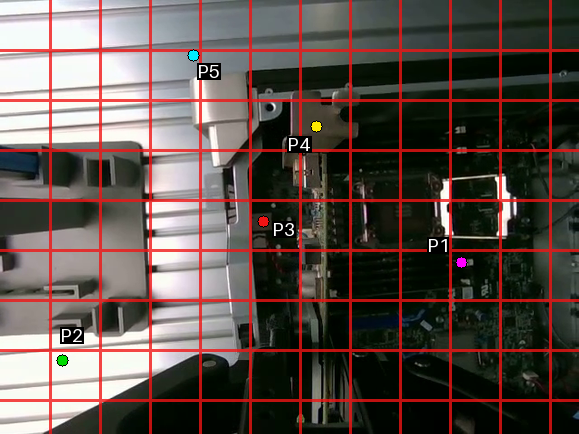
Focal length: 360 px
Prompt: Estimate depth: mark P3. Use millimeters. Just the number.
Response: 345

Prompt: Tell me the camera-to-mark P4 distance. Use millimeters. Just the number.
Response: 131

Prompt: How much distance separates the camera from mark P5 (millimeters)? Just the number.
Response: 378

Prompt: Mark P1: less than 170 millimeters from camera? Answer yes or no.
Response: no

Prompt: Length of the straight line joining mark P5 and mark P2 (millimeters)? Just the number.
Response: 369

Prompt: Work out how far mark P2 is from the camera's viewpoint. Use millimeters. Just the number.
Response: 397

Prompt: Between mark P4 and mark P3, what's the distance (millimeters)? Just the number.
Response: 220

